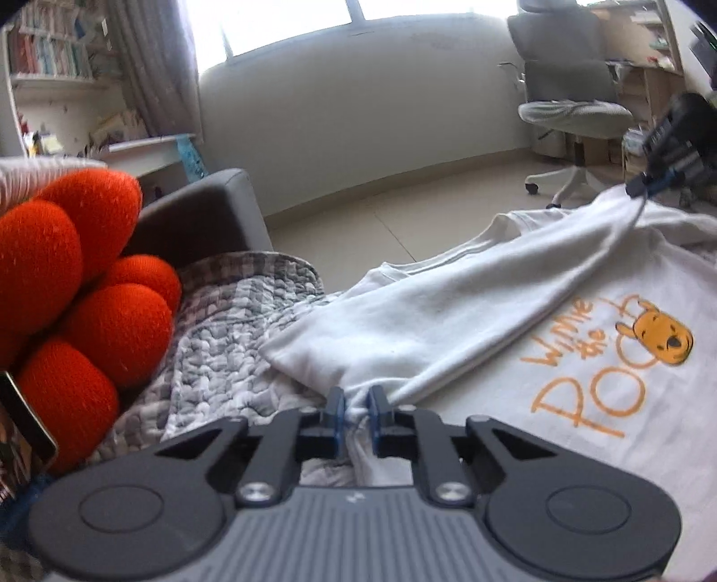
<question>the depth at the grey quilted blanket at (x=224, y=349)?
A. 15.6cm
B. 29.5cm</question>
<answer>B.</answer>
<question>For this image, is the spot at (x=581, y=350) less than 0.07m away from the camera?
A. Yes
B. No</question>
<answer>B.</answer>
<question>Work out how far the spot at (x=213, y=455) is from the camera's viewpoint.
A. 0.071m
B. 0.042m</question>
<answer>A.</answer>
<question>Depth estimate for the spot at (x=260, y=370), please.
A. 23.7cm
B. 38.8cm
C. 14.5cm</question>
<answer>A.</answer>
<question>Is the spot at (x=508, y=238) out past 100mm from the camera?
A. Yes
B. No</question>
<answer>A.</answer>
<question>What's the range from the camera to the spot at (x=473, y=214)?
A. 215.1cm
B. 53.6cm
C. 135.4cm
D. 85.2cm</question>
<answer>C.</answer>
